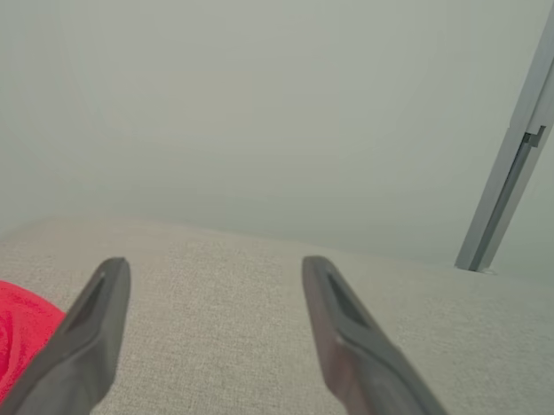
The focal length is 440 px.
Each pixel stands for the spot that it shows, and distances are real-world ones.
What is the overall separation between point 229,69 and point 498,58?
0.417 metres

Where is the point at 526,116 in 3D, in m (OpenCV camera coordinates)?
(0.399, -0.146, 0.750)

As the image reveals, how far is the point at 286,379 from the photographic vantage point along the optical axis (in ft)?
0.960

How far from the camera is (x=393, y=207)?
803 millimetres

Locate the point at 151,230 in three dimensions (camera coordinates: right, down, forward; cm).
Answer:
(-14.6, 2.8, 49.7)

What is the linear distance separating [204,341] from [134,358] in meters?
0.052

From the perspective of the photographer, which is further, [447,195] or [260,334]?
[447,195]

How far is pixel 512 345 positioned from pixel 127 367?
30.3 centimetres

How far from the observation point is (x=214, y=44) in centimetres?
70.0

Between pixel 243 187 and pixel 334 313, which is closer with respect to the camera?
pixel 334 313

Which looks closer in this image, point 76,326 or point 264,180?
point 76,326

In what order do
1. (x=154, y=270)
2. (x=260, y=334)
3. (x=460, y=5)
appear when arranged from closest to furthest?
(x=260, y=334) → (x=154, y=270) → (x=460, y=5)

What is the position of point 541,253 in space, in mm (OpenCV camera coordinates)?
(474, 84, 843)

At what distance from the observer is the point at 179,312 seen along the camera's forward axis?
0.344m

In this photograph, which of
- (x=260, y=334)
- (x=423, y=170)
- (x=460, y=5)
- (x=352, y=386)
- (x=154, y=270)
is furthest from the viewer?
(x=423, y=170)

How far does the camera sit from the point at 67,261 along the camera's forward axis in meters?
0.400

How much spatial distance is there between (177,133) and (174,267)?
1.299ft

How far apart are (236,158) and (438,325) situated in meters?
0.473

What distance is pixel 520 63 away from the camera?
2.350 feet

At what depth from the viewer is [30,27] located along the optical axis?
0.687 m

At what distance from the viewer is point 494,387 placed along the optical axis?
1.047 feet

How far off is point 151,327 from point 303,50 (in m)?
0.530

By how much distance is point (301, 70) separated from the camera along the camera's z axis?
717 millimetres
